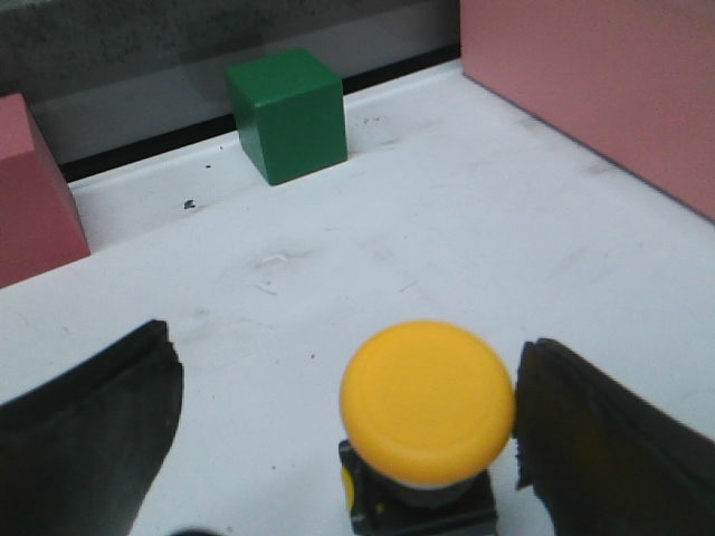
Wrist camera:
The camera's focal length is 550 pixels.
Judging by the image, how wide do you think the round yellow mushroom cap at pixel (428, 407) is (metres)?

roughly 0.036 m

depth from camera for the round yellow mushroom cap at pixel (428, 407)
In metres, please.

0.114 m from the camera.

